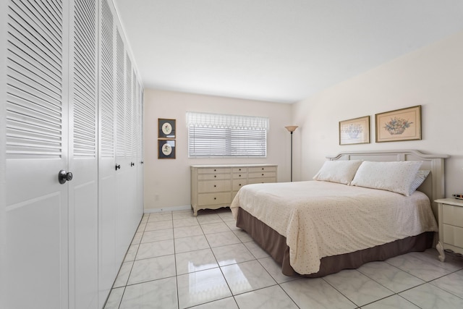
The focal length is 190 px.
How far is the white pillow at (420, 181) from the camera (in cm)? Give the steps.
Edge pixels: (427, 170), (410, 194)
Physical size: about 35.6 cm
Size in the image = sqrt((427 - 410)^2 + (194 - 170)^2) = 29 px
Depth = focal length * physical size / size in the image = 190 * 35.6 / 29 = 233.2 cm
